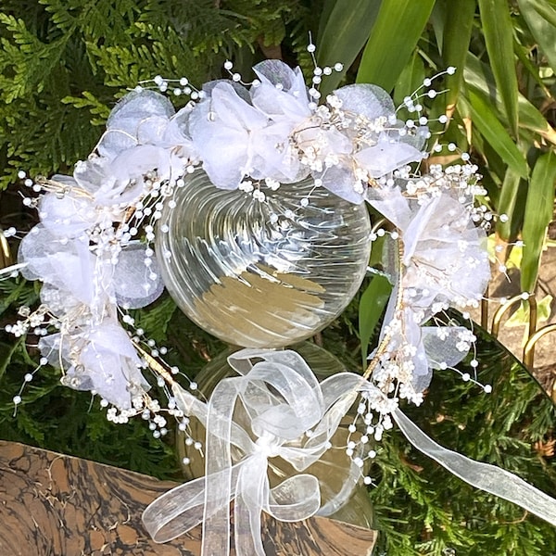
the white fabric flower at column 436, row 249-the green leaf at column 372, row 309 closer to camera	the white fabric flower
measured depth of the clear glass vase at column 262, row 259	624 mm
distance from camera to the ribbon bow at column 259, row 436	649 mm
the surface at column 40, row 119 distance from lens	840 mm
distance camera to the surface at column 459, row 210	616 mm
the surface at column 334, row 23 z-depth	822 mm
the white fabric flower at column 436, row 249 to the clear glass vase at column 262, row 259 dist	99 mm
depth of the surface at column 518, row 432	780 mm
